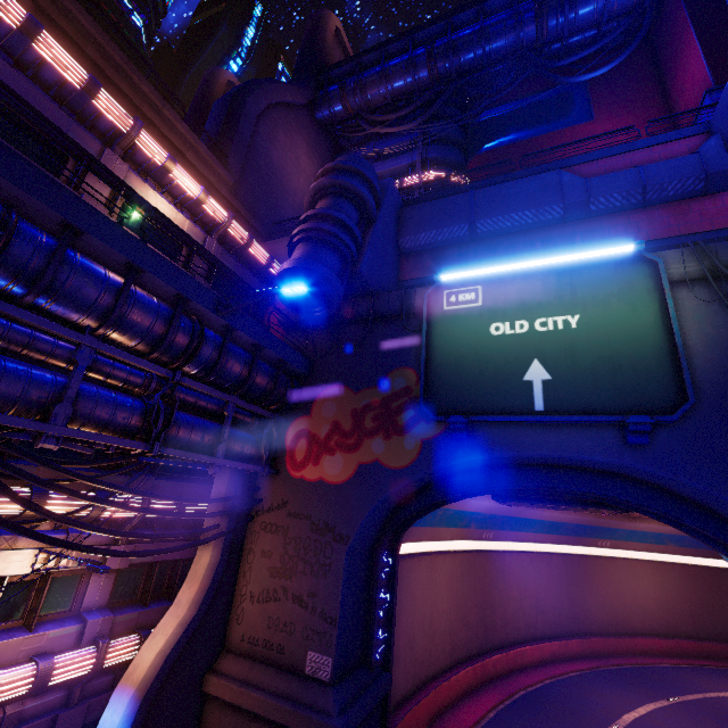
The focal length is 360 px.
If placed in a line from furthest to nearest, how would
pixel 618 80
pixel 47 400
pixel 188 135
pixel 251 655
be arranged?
1. pixel 618 80
2. pixel 188 135
3. pixel 251 655
4. pixel 47 400

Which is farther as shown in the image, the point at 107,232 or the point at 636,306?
the point at 636,306

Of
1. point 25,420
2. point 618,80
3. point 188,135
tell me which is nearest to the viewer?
point 25,420

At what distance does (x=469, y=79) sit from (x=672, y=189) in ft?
70.1

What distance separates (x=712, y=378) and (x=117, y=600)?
21.4 meters

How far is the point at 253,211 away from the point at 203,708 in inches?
1029

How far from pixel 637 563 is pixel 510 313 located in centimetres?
3811

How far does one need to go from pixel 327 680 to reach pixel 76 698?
26.8 ft

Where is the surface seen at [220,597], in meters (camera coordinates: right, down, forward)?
(-5.30, 8.60, 13.40)

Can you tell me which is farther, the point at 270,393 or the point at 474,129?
the point at 474,129

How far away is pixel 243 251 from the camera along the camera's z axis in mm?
20219

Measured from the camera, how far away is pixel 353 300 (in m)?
16.3

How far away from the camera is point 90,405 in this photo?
9.12 meters

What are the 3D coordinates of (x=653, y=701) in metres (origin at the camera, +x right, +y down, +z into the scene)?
(19.05, 22.19, 23.95)

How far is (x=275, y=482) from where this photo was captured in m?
15.1

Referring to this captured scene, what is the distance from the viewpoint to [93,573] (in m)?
12.8

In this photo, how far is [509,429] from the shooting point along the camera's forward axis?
1222 centimetres

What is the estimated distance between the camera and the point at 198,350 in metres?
11.3

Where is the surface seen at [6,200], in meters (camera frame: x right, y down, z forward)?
(-7.58, -3.46, 7.71)

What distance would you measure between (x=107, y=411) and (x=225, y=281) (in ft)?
38.7

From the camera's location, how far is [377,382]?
14914 millimetres

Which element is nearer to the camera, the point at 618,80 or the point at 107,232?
the point at 107,232

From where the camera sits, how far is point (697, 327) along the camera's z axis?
11.1 metres
